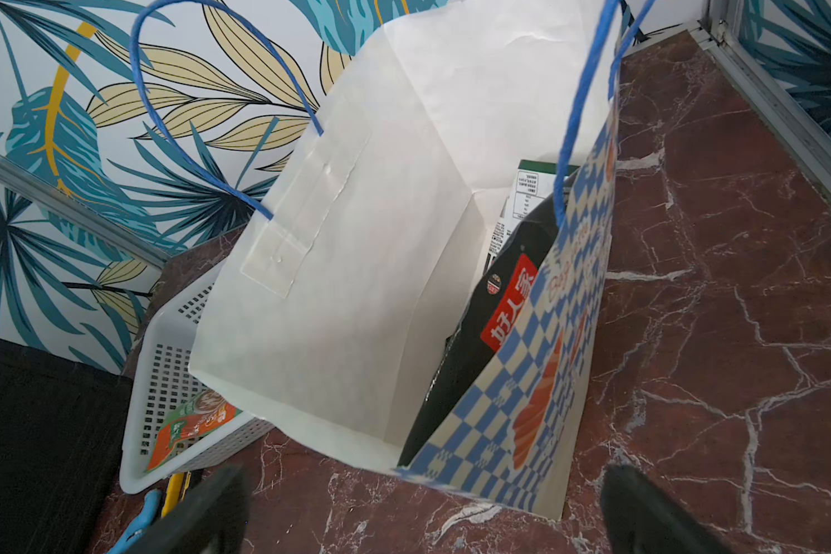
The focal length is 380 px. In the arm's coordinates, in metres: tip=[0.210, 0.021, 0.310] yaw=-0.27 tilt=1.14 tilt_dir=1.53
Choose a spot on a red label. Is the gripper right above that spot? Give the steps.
Red label: at (523, 272)
Going straight down, the gripper lands at: (580, 540)
Error right in the picture ≈ 0.025 m (measured parallel to the ground, though from here the point appears left of the landing spot)
Error up in the picture ≈ 0.094 m
Picture right, in the arm's axes = (cos(yaw), sin(yaw)) = (cos(-0.27), sin(-0.27)) = (0.964, -0.267)
Picture up, in the arm's axes = (-sin(yaw), cos(yaw)) = (0.267, 0.964)
Move = error right · picture right + error up · picture up = 0.025 · (0.964, -0.267) + 0.094 · (0.267, 0.964) = (0.049, 0.084) m
Goal = tip + move = (0.210, 0.021) + (0.049, 0.084) = (0.259, 0.105) m
Distance to move = √(0.049² + 0.084²) = 0.097 m
Lined up (within 0.02 m)? 0.097 ≥ 0.02, so no
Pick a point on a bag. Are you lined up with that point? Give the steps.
Bag: at (348, 281)
Going straight down, the gripper lands at: (580, 540)
Error right in the picture ≈ -0.134 m
Error up in the picture ≈ 0.172 m
Picture right, in the arm's axes = (cos(yaw), sin(yaw)) = (cos(-0.27), sin(-0.27)) = (0.964, -0.267)
Picture up, in the arm's axes = (-sin(yaw), cos(yaw)) = (0.267, 0.964)
Move = error right · picture right + error up · picture up = -0.134 · (0.964, -0.267) + 0.172 · (0.267, 0.964) = (-0.083, 0.202) m
Goal = tip + move = (0.210, 0.021) + (-0.083, 0.202) = (0.127, 0.223) m
Distance to move = √((-0.083)² + 0.202²) = 0.218 m
Lined up (within 0.02 m)? 0.218 ≥ 0.02, so no
